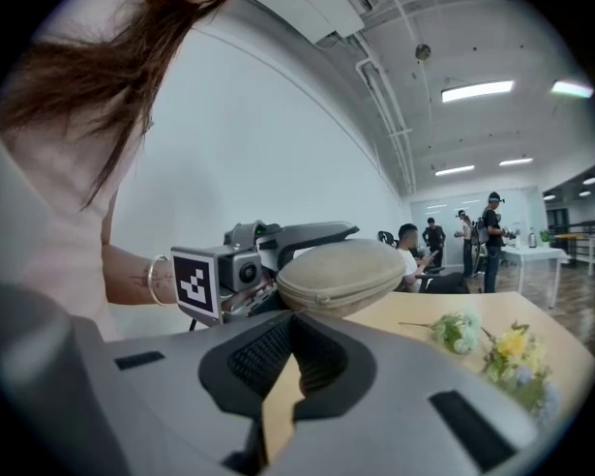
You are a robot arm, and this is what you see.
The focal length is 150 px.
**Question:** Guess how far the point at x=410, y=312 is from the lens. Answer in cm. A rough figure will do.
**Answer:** 49

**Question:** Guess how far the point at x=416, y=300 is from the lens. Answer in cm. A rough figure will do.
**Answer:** 58

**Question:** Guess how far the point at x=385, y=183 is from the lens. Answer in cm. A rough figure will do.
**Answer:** 232

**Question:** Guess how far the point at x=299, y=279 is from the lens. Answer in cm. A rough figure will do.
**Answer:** 11

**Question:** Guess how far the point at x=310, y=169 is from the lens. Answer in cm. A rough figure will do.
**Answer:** 75

